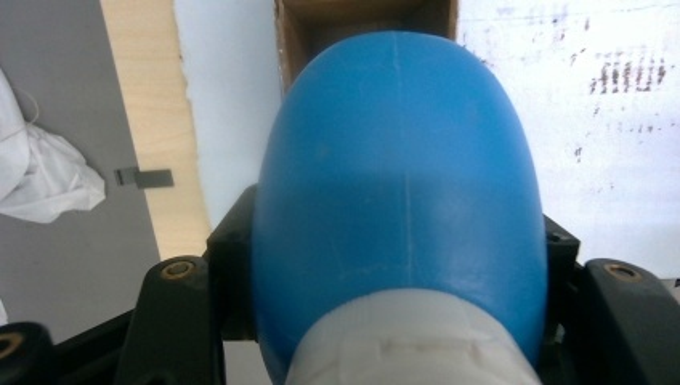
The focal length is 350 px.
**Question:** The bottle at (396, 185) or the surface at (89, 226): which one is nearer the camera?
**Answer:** The bottle at (396, 185).

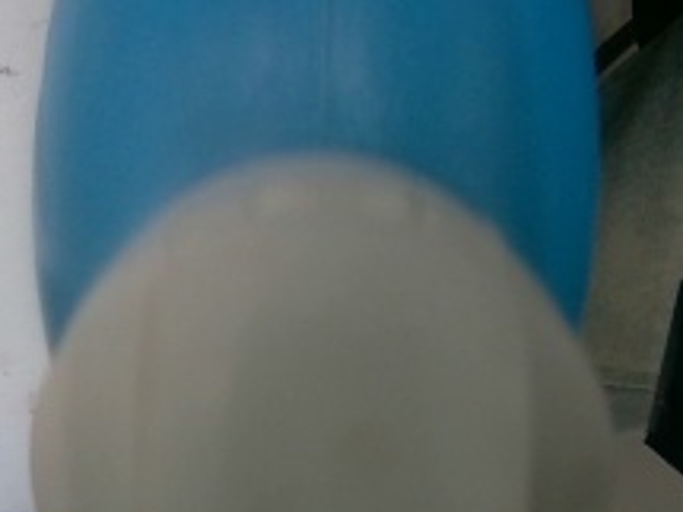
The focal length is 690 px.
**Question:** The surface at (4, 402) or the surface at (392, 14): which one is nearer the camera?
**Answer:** The surface at (392, 14).

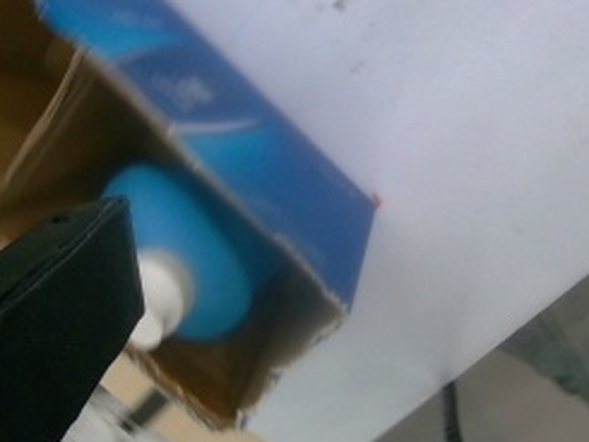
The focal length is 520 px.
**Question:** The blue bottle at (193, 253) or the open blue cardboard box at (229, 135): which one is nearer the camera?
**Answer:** The blue bottle.

